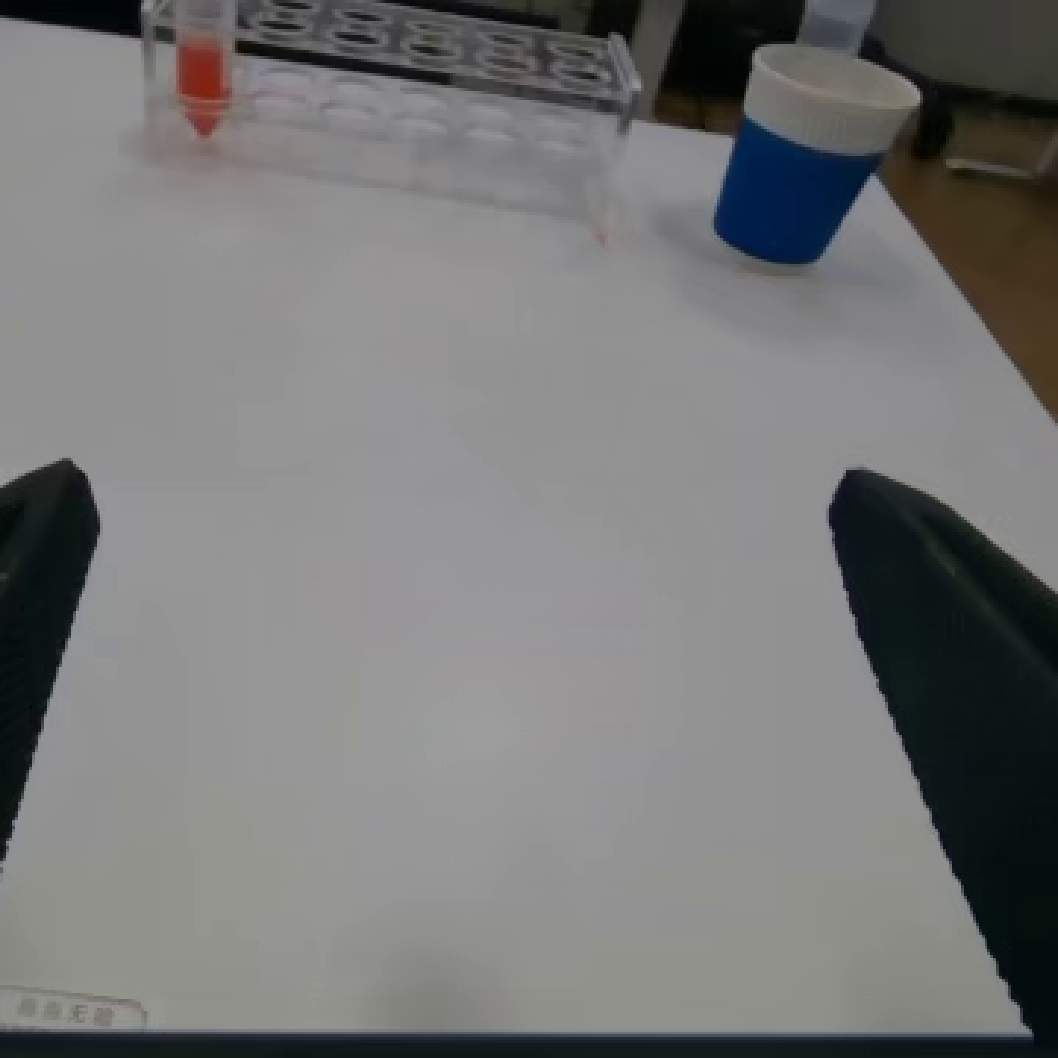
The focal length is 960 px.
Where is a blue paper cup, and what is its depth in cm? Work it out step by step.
Location: (827, 104)
Edge pixels: (736, 139), (870, 173)
Size in the image = √((870 - 736)² + (173 - 139)²) = 138 px
Real size ≈ 6.5 cm
Distance = focal length × real size / size in the image = 960 × 6.5 / 138 = 45.2 cm
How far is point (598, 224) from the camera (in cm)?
50.5
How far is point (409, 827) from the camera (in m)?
0.247
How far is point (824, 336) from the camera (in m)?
0.456
